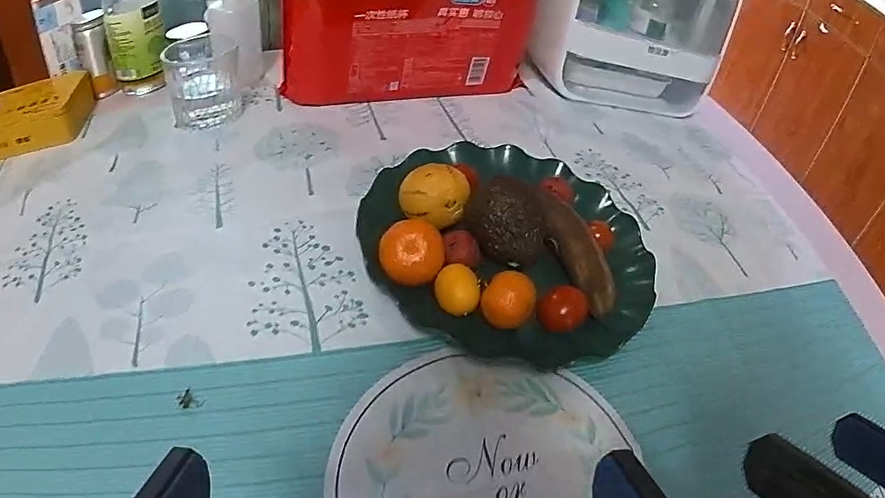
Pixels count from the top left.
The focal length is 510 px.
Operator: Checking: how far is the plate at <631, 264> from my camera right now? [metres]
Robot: The camera is 0.387 metres from the plate at <631, 264>.
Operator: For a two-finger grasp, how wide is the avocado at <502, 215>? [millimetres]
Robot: roughly 60 millimetres
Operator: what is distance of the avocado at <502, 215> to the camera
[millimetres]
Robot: I'd estimate 357 millimetres.
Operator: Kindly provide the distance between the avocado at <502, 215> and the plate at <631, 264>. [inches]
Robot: Close to 4.9 inches.
